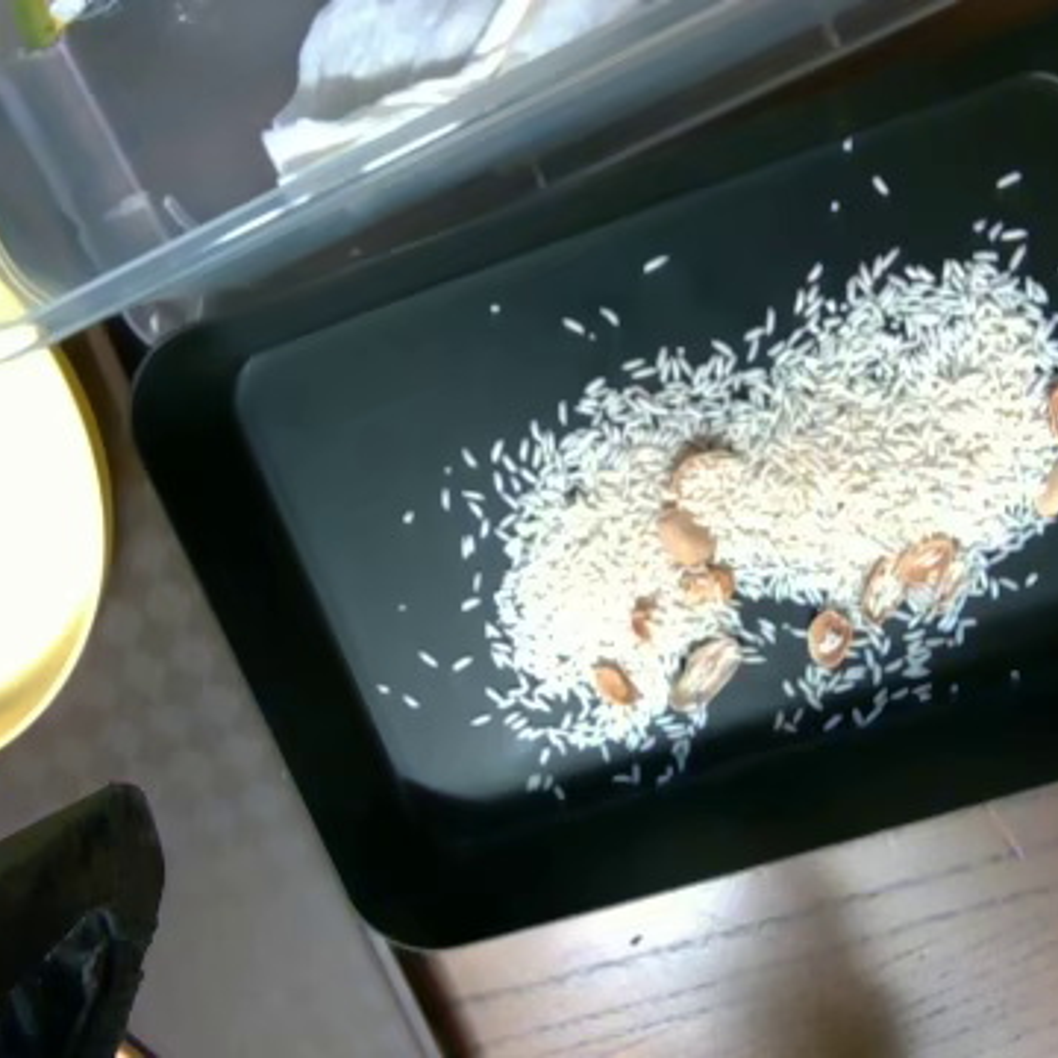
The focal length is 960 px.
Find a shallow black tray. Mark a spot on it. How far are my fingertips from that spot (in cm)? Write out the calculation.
Where the fingertips would meet: pixel (615, 875), depth ≈ 9.5 cm
Shallow black tray: pixel (315, 401), depth ≈ 27.6 cm
Forward = object depth − fingertip depth = 27.6 − 9.5 = 18.1 cm
Right of the fingertips ≈ -8.7 cm
Down from the fingertips ≈ -7.1 cm
Straight-line distance = √(forward² + right² + down²) = √(18.1² + (-8.7)² + (-7.1)²) = 21.3 cm
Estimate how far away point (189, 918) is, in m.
0.32
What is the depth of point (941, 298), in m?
0.26
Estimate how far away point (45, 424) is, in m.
0.28
